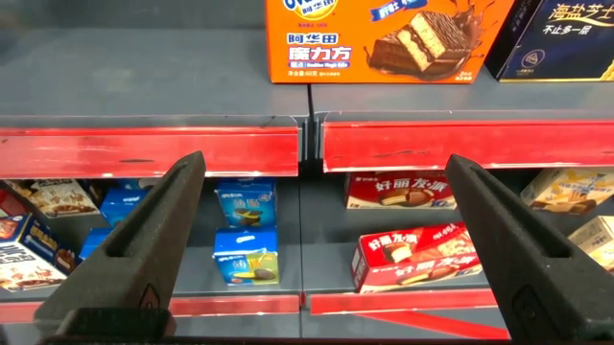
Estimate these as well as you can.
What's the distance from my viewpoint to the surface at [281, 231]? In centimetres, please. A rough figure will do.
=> Looks like 63 centimetres.
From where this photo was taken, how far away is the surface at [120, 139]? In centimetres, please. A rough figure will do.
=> I'd estimate 23 centimetres.
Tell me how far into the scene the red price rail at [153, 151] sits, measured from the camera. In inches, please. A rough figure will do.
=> It's roughly 10 inches from the lens.
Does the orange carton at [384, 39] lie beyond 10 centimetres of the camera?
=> Yes
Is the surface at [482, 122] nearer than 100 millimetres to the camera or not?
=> No
